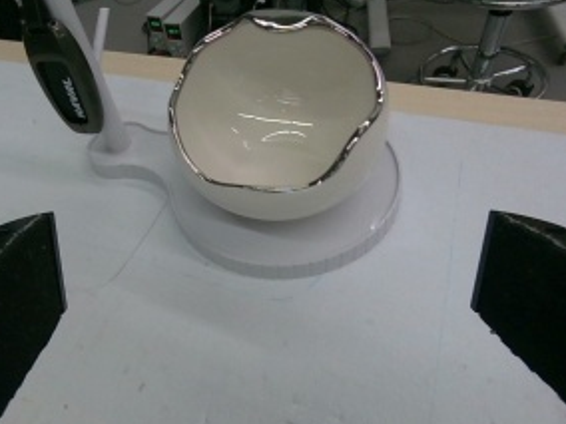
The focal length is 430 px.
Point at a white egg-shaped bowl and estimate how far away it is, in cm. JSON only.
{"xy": [278, 106], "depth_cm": 31.5}
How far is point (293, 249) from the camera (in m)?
0.276
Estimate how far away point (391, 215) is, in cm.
28.8
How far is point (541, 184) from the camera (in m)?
0.296
